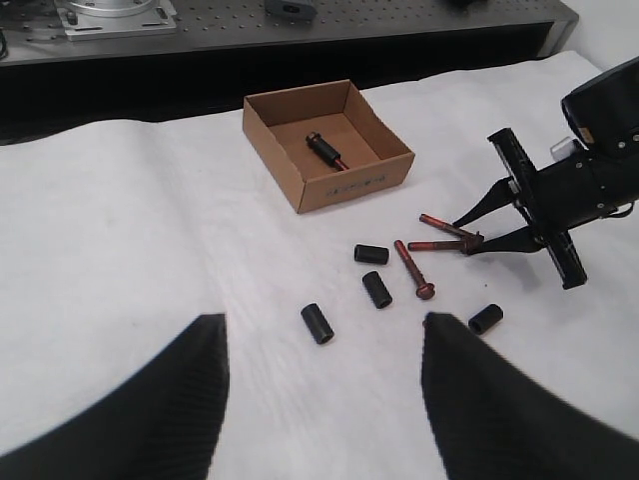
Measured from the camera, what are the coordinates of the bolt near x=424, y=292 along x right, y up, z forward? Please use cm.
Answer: (10.2, -7.2, 48.1)
